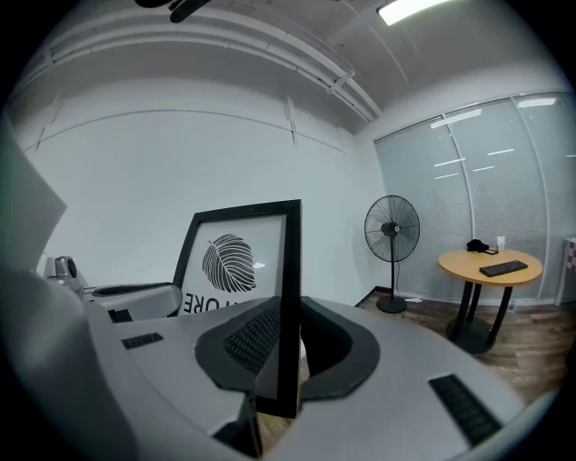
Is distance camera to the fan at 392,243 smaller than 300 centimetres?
yes
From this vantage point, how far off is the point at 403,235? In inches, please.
About 53.2 inches.
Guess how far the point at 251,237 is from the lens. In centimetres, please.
That's 13.7 centimetres.
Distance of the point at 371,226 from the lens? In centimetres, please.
It's 162.7 centimetres away.
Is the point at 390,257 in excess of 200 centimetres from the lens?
no
